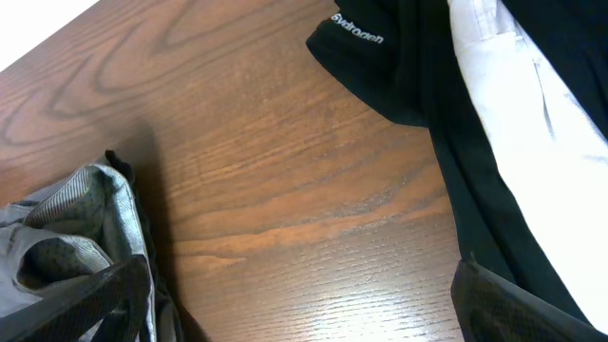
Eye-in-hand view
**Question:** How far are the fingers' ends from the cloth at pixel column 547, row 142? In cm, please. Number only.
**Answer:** 18.6

